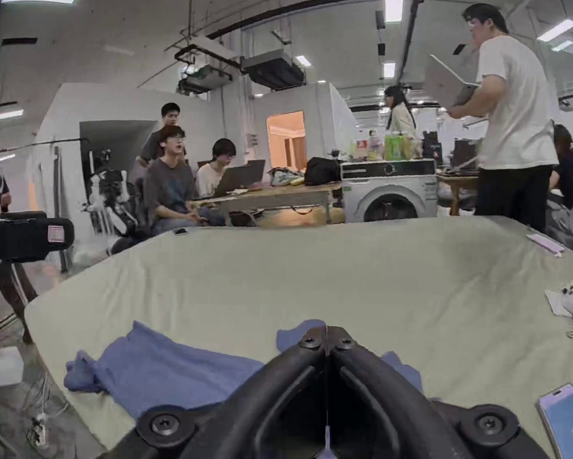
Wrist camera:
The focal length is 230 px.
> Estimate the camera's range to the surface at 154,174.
approx. 161cm
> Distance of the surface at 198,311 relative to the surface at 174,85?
approx. 677cm
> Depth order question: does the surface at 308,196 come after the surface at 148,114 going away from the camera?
no
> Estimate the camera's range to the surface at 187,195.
approx. 186cm
